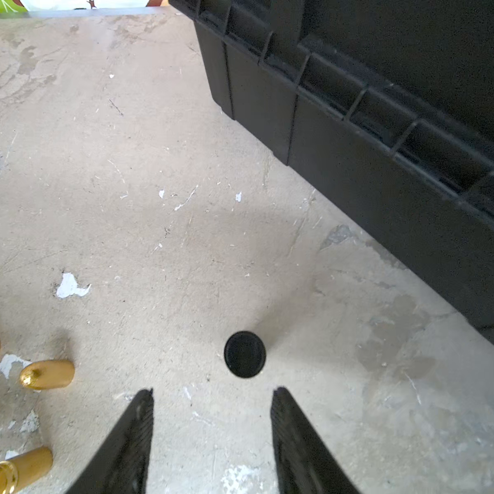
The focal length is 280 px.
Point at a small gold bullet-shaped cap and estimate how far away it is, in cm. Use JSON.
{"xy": [47, 374], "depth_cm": 19.3}
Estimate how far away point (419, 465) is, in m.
0.168
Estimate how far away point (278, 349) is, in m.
0.201
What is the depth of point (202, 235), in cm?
23.8
